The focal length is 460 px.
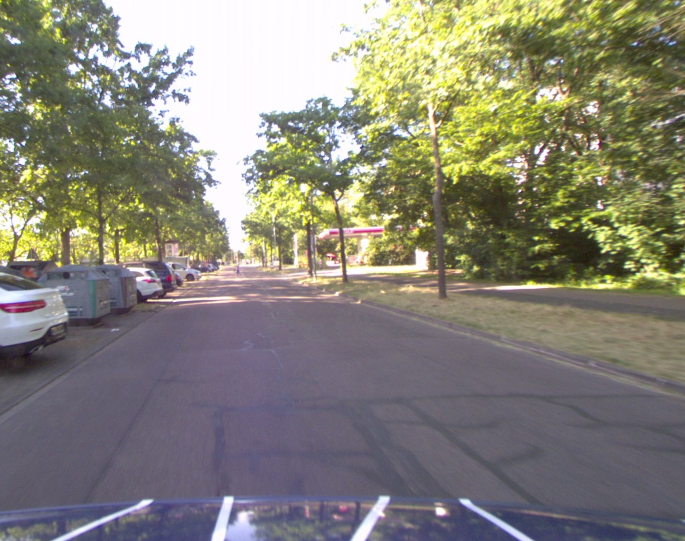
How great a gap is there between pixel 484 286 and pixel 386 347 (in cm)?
1179

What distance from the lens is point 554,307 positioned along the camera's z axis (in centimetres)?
1193

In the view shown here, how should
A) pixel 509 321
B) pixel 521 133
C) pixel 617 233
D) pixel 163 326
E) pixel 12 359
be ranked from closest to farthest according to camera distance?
pixel 12 359 < pixel 509 321 < pixel 163 326 < pixel 617 233 < pixel 521 133

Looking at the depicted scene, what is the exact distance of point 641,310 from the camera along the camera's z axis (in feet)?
38.5

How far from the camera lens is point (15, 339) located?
5622mm

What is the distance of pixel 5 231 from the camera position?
30283 millimetres

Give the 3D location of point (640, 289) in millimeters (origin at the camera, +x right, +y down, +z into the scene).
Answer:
(8005, 534, 15540)

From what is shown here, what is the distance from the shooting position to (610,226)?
2123 cm

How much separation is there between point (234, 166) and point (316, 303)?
1411cm

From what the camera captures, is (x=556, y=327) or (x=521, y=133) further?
(x=521, y=133)

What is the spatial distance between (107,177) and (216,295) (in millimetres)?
9508

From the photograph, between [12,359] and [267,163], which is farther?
[267,163]

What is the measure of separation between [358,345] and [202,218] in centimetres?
5737

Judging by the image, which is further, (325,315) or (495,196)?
(495,196)

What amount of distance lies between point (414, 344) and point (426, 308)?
4.68m

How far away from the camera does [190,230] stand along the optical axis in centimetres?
5850

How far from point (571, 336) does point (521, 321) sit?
1.67 metres

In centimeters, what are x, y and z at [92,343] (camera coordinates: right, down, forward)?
(-547, 162, 909)

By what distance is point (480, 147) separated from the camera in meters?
21.2

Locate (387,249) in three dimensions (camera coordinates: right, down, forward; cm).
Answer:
(431, -239, 5545)

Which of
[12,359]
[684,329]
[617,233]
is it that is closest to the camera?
[12,359]

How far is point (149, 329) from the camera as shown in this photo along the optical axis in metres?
11.4

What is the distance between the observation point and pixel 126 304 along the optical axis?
13.0 m
